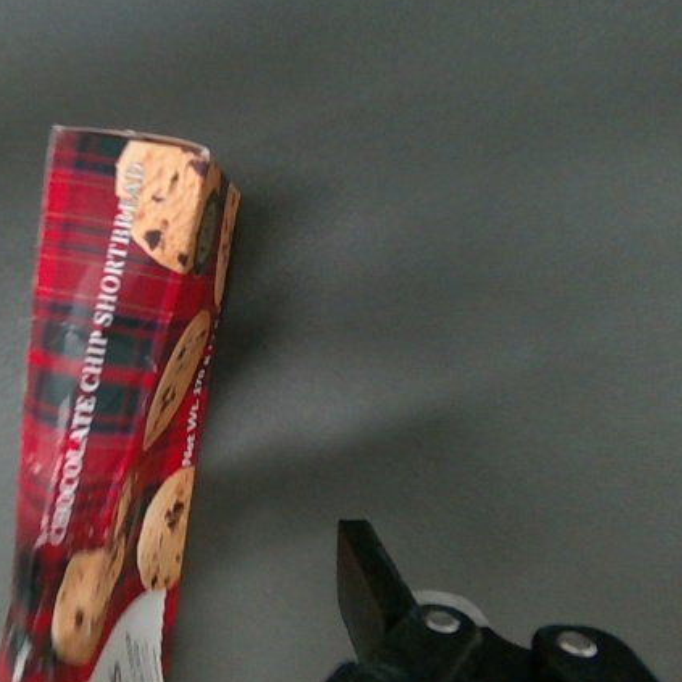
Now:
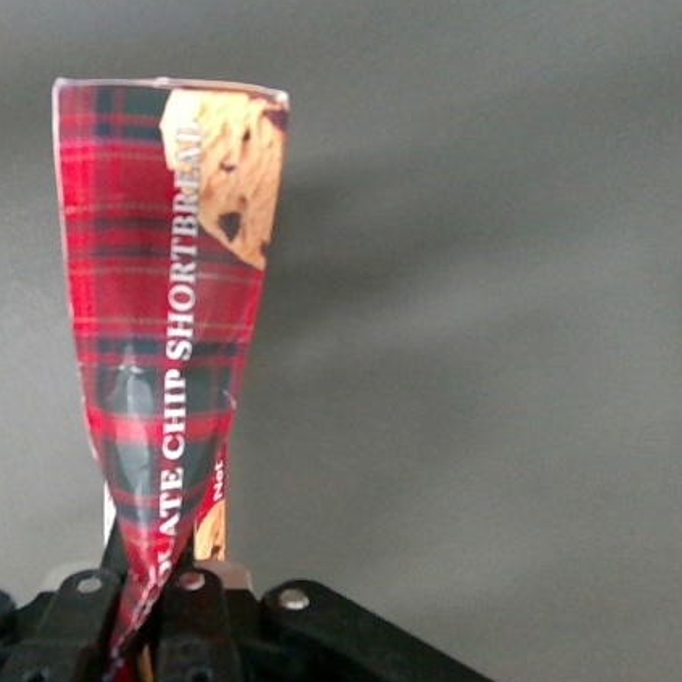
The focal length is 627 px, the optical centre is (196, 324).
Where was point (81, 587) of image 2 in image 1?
on the gripper
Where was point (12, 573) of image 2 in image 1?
hidden
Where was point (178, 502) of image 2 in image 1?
moved
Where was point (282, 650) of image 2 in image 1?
on the gripper
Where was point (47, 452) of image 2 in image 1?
hidden
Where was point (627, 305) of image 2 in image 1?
out of view
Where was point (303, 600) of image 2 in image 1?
on the gripper
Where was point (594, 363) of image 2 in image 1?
out of view
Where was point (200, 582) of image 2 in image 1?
on the gripper
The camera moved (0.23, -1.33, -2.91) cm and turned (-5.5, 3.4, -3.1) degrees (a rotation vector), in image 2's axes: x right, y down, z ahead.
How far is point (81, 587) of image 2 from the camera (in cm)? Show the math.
Match in image 1: it moves with the camera, so can't triangulate
Depth by eye ≈ 11.5 cm
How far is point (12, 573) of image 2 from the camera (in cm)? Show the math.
Match in image 1: hidden, so can't triangulate
Depth by eye ≈ 28.6 cm
